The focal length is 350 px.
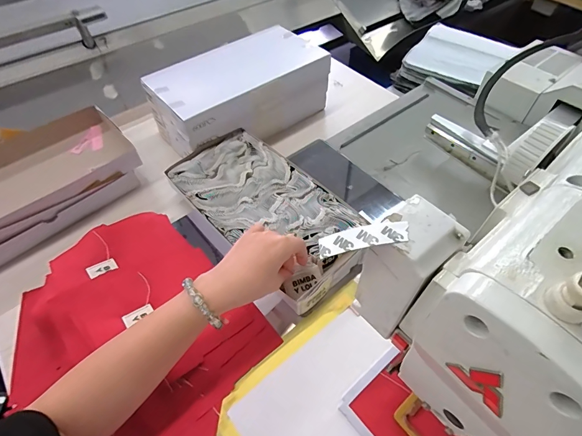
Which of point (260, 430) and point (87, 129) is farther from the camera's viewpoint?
point (87, 129)

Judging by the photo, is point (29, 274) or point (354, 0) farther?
point (354, 0)

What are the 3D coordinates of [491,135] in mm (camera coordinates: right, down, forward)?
(289, -119, 499)

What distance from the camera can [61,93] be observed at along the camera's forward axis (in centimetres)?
91.8

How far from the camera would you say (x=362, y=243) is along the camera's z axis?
223 mm

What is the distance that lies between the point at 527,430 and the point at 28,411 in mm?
382

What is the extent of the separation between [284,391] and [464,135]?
1.535ft

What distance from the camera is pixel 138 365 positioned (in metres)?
0.327

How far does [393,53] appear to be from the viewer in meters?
1.206

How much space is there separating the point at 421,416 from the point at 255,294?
0.733ft

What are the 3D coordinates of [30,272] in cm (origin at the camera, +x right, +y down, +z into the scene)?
(-36.7, 7.7, 48.8)

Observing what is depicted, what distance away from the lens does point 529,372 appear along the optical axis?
177 mm

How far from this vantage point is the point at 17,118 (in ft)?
2.831

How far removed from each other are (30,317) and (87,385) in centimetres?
18.6

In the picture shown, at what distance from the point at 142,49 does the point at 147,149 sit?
1.606ft

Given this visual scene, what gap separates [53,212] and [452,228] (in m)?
0.546

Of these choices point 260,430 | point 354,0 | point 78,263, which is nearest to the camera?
point 260,430

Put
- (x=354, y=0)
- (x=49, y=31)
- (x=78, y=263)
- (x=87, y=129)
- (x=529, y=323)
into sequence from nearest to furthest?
(x=529, y=323) → (x=78, y=263) → (x=87, y=129) → (x=49, y=31) → (x=354, y=0)

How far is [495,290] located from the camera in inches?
7.43

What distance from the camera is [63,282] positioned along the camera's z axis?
44.1cm

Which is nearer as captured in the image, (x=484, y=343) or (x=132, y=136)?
(x=484, y=343)

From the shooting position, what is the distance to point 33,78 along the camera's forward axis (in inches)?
35.23

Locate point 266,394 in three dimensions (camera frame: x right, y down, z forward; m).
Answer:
(-0.028, 0.198, 0.388)
